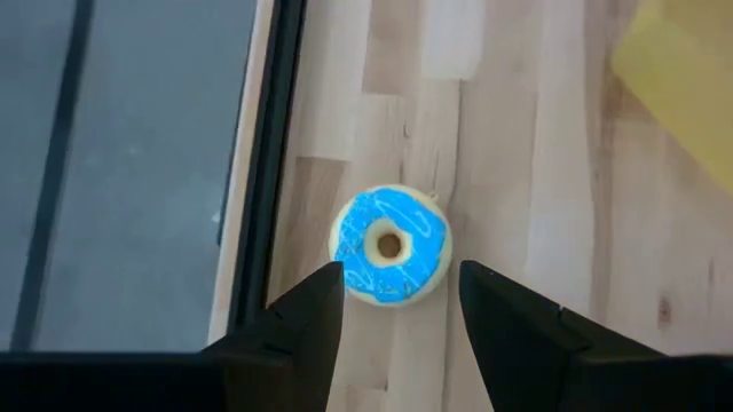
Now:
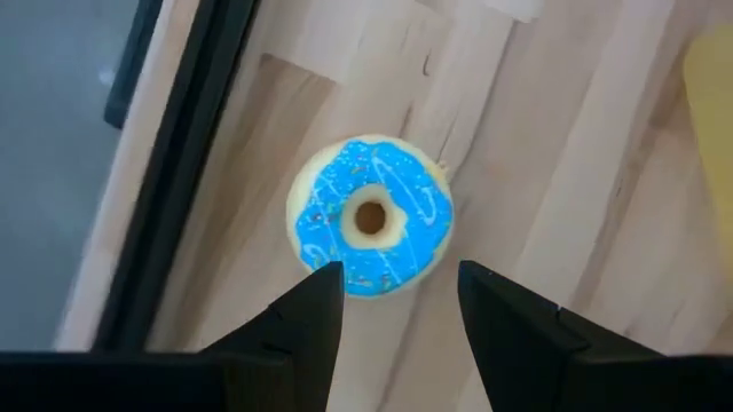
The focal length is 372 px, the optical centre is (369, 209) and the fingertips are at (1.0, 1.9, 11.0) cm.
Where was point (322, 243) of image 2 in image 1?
[354, 268]
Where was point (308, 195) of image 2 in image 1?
[338, 236]
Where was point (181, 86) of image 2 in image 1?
[251, 186]
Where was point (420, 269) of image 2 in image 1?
[431, 272]
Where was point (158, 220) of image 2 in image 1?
[249, 280]
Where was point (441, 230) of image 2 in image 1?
[438, 239]
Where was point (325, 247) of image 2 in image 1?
[358, 270]
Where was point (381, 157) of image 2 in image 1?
[381, 198]
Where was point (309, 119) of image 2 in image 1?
[334, 191]
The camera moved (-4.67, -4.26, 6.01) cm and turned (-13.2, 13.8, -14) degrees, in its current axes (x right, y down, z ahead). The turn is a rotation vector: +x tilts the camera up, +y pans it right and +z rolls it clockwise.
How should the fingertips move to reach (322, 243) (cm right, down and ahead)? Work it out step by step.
In image 1: (354, 268)
Lens distortion: small
With the camera's turn undone = (354, 268) rotated by (13.2, -13.8, 14) degrees = (259, 166)
Shift in y = 166 - 243 = -77 px
Pixels from centre = 166 - 209 = -43 px
Depth = (focal length · move down - pixels from centre · move ahead) / shift = (372 · (-4.26) - (-43) · 6.01) / (-77) = (-1584.72 - (-258.43)) / (-77) = -1326.29 / (-77) = 17.2 cm
Right of the camera = (x - centre x) · depth / focal length = (322 - 369) · 17.2 / 372 = -2.2 cm
Down from the camera = (y - centre y) · depth / focal length = (243 - 209) · 17.2 / 372 = 1.6 cm
Offset = (right, down, depth) - fingertips = (-2.2, 1.6, 17.2) - (1.0, 1.9, 11.0) = (-3.2, -0.3, 6.2) cm
Is that point where the fingertips would close? no
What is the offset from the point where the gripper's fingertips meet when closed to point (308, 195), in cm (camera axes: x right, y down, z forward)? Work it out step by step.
In image 1: (338, 236)
Lens distortion: small
With the camera's turn undone = (338, 236) rotated by (13.2, -13.8, 14) degrees = (248, 129)
Shift in y = 129 - 195 = -66 px
Pixels from centre = 129 - 209 = -80 px
Depth = (focal length · move down - pixels from centre · move ahead) / shift = (372 · (-4.26) - (-80) · 6.01) / (-66) = (-1584.72 - (-480.8)) / (-66) = -1103.92 / (-66) = 16.7 cm
Right of the camera = (x - centre x) · depth / focal length = (308 - 369) · 16.7 / 372 = -2.7 cm
Down from the camera = (y - centre y) · depth / focal length = (195 - 209) · 16.7 / 372 = -0.6 cm
Offset = (right, down, depth) - fingertips = (-2.7, -0.6, 16.7) - (1.0, 1.9, 11.0) = (-3.7, -2.5, 5.7) cm
Is that point where the fingertips would close? no
